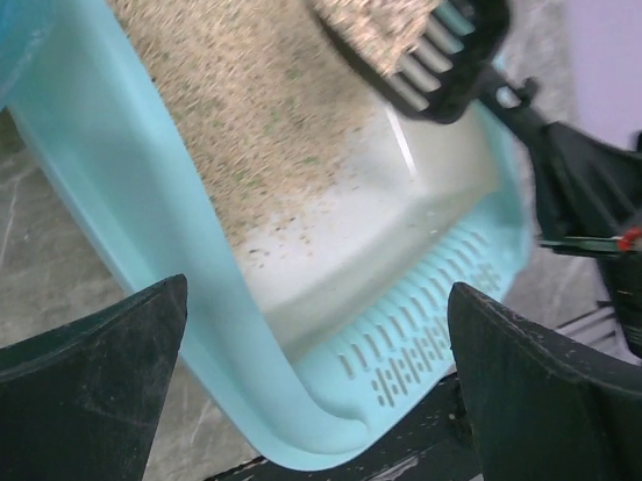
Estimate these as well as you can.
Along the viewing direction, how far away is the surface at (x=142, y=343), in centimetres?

The depth is 11.7 cm.

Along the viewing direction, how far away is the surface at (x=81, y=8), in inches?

Depth: 7.1 in.

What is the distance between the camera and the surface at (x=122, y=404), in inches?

Somewhere near 4.2 in.

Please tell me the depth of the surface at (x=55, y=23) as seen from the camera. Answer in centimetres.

The camera is 18.3 cm from the surface at (x=55, y=23).

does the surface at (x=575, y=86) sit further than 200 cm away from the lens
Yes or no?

no

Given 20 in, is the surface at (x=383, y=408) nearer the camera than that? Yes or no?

yes

